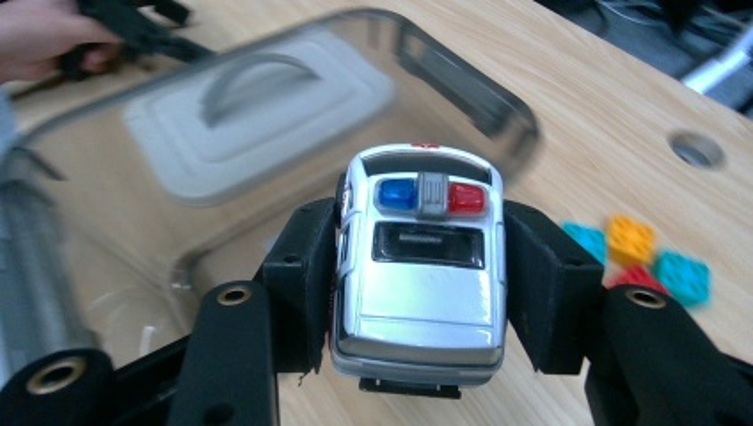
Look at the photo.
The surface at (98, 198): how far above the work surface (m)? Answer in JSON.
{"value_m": 0.081}
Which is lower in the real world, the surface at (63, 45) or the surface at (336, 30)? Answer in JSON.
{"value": "surface at (63, 45)"}
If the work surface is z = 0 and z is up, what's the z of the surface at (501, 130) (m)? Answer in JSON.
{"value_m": 0.112}
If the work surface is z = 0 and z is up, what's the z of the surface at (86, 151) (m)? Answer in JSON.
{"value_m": 0.109}
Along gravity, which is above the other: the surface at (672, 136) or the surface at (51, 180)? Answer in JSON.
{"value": "surface at (51, 180)"}
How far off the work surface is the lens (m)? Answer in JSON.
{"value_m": 0.266}
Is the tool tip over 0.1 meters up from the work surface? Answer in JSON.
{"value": true}
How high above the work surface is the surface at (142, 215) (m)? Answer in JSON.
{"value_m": 0.000}
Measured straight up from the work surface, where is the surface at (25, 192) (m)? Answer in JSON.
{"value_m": 0.123}
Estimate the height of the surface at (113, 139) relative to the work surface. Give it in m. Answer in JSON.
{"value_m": 0.108}
